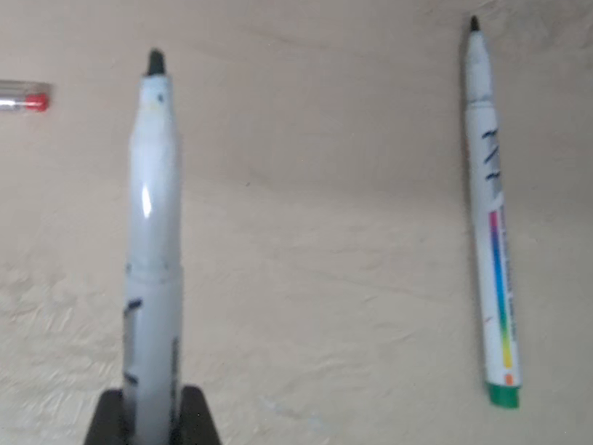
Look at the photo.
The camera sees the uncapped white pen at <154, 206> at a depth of 0.072 m.
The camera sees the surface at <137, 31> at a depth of 0.205 m.
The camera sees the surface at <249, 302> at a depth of 0.208 m.
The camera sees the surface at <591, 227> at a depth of 0.229 m.
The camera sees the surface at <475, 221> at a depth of 0.218 m.
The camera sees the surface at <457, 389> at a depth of 0.219 m.
